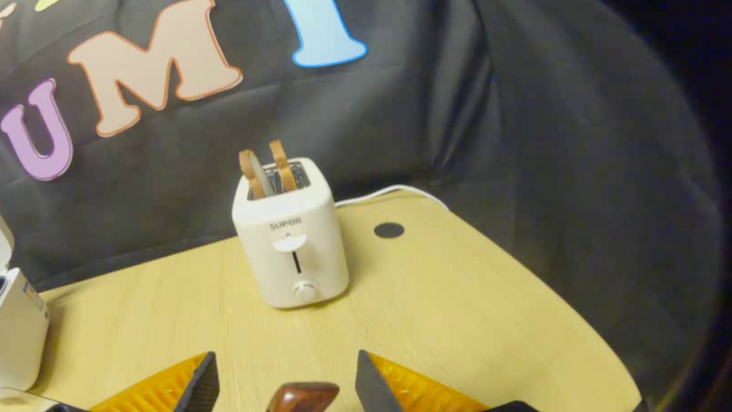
Looking at this photo, what's the depth of the surface at (533, 292)? Round it. 35 cm
What's the depth to the surface at (421, 71)? Round it. 64 cm
From where this photo was taken, how far away is the white toaster @ (291, 240)? Round it. 31 cm
the surface at (167, 385) vs the surface at (498, 238), which is further away the surface at (498, 238)
what depth is the surface at (187, 68) at
Round it. 47 cm
i need the depth for the surface at (358, 107)
Round it. 63 cm
